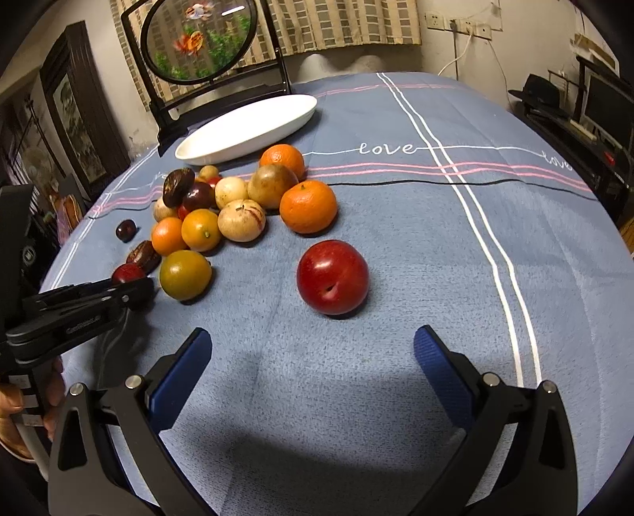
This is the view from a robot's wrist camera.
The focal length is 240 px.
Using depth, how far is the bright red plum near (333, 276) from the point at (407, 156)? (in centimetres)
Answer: 18.4 cm
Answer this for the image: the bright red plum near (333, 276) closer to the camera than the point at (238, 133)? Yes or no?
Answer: Yes
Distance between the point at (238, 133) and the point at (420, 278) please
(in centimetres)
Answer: 40.5 cm
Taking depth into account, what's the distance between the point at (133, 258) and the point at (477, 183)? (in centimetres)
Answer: 33.9 cm
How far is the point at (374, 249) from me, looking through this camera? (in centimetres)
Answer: 16.5 cm
